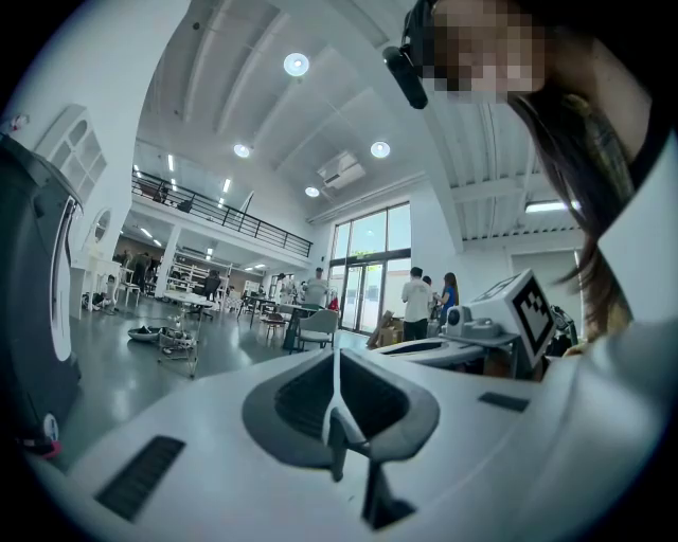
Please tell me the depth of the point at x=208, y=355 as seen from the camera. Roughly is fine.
1.4 m
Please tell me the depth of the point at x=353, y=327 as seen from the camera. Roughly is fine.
5.0 m
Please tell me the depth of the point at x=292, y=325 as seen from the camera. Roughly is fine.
2.4 m
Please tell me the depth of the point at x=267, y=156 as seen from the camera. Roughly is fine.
4.8 m
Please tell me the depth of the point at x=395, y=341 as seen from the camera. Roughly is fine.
3.1 m
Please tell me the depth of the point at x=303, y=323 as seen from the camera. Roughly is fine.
1.7 m
